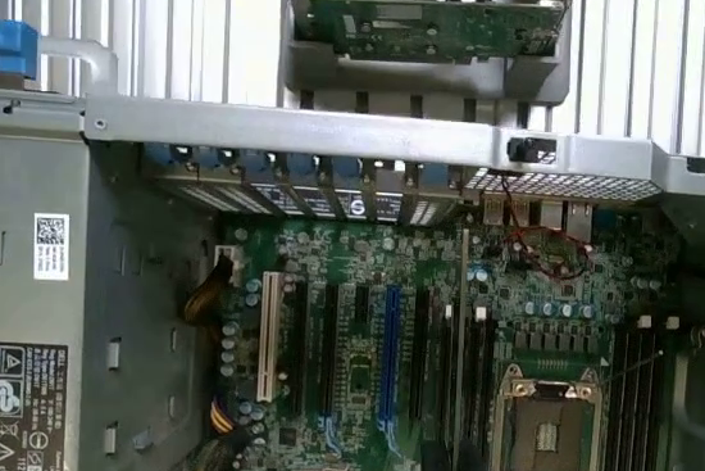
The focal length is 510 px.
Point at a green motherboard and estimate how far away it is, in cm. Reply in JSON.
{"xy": [372, 344], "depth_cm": 35.1}
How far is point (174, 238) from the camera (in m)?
0.28
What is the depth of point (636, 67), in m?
0.38
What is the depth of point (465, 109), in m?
0.37
